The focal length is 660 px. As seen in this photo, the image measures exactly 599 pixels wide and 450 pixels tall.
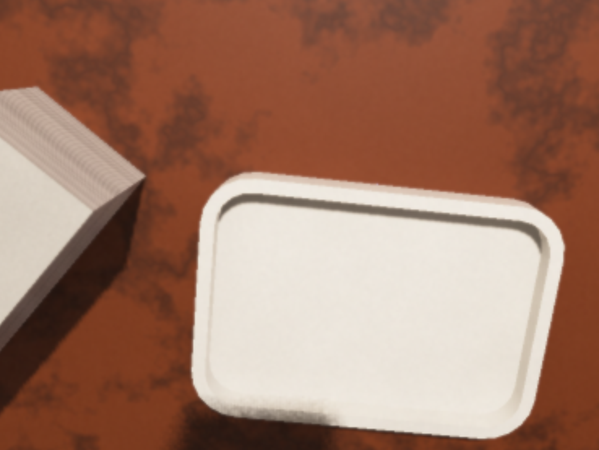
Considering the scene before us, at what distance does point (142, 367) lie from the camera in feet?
0.666

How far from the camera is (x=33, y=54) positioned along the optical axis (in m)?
0.181

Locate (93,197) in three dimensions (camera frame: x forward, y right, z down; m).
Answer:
(0.152, -0.046, -0.006)

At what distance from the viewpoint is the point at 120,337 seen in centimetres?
20.1

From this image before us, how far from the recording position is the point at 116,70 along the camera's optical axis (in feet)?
0.595

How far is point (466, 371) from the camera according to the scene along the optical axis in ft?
0.643

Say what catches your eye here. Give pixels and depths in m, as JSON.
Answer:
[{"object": "tray", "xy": [372, 306], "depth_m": 0.192}]

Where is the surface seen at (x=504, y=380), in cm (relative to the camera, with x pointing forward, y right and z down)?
(19.6, 6.2, 4.7)

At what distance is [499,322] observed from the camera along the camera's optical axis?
0.629 feet

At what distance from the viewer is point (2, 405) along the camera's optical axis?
0.682ft

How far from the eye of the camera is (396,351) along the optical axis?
0.641ft
